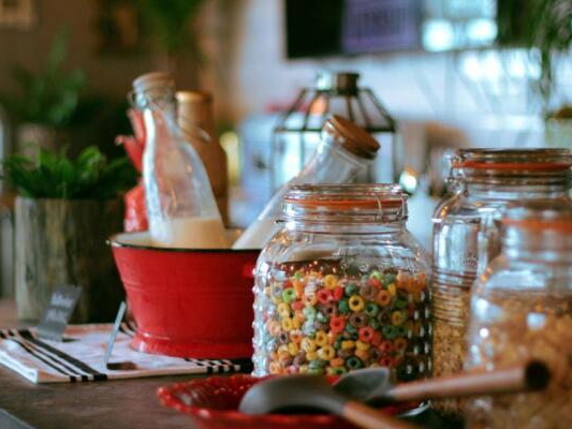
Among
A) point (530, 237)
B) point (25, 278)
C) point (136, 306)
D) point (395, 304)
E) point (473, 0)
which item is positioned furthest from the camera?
point (473, 0)

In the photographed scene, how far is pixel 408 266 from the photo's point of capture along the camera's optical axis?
96cm

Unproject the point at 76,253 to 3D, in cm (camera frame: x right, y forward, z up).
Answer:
(-29, 146, -5)

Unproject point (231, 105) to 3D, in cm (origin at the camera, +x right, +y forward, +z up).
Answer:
(-30, 580, 59)

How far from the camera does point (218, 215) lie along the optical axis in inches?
51.1

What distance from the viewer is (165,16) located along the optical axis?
17.9ft

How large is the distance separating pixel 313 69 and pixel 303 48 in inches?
5.0

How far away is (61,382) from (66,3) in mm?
4682

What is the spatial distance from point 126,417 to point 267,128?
396 centimetres

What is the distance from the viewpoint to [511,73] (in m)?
3.97

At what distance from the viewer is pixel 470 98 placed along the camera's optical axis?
4.19 meters

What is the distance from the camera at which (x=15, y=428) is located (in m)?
0.95

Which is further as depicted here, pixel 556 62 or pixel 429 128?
pixel 429 128

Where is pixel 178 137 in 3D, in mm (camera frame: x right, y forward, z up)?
(-132, 1315, 95)

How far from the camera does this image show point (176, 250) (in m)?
1.16

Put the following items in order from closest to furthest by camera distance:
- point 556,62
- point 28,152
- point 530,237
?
point 530,237 → point 556,62 → point 28,152

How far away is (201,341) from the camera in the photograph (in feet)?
3.94

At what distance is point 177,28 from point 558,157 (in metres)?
4.77

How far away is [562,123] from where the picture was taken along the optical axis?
8.02 ft

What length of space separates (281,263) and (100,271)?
0.57 meters

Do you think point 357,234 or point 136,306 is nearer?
point 357,234

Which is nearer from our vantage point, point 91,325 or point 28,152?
point 91,325

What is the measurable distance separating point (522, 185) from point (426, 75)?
3.62m
